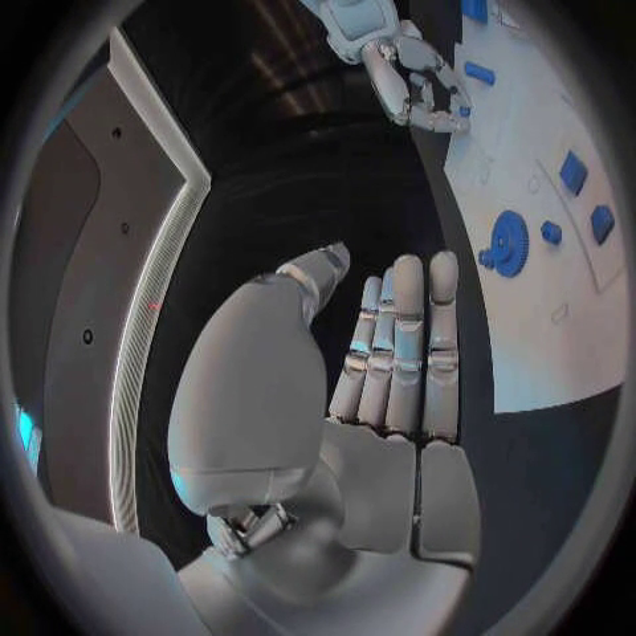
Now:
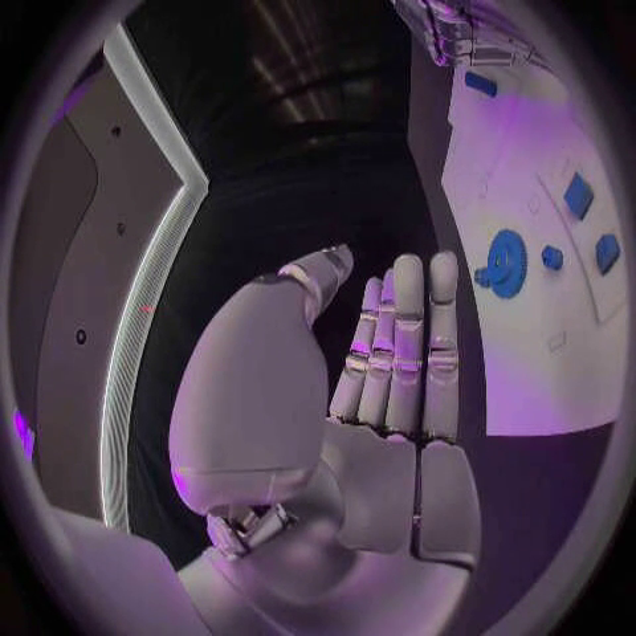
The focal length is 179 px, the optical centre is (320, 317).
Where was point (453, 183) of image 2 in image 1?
[456, 170]
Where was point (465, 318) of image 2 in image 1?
[470, 301]
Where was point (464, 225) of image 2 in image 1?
[467, 211]
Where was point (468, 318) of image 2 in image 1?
[473, 301]
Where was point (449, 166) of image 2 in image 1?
[452, 153]
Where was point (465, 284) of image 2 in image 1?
[470, 268]
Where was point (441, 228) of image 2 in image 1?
[445, 215]
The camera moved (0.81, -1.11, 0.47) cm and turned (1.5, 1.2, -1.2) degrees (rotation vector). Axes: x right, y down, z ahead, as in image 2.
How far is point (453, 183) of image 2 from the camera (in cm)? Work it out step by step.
In image 1: (456, 170)
Lens distortion: too large to triangulate
Depth ≈ 24.7 cm
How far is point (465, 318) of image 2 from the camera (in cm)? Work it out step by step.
In image 1: (470, 301)
Lens distortion: too large to triangulate
Depth ≈ 24.6 cm
